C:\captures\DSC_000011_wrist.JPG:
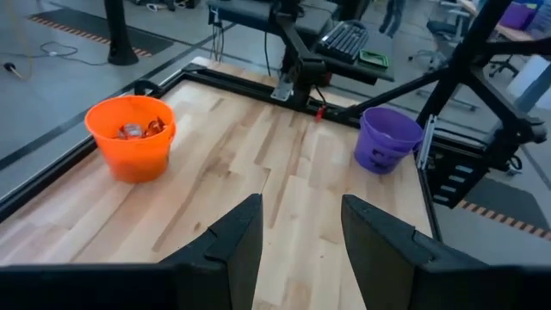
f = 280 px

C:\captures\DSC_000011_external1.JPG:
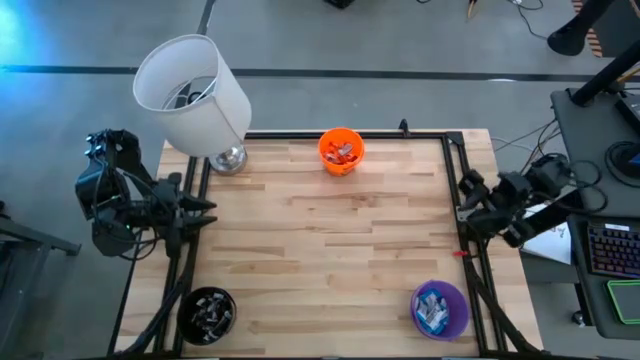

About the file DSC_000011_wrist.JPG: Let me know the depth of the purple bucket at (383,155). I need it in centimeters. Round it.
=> about 65 cm
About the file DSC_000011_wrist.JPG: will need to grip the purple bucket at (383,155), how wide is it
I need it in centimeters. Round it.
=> about 14 cm
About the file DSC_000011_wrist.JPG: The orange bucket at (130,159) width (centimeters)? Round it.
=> about 15 cm
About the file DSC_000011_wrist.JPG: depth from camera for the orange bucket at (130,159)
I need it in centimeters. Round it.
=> about 49 cm
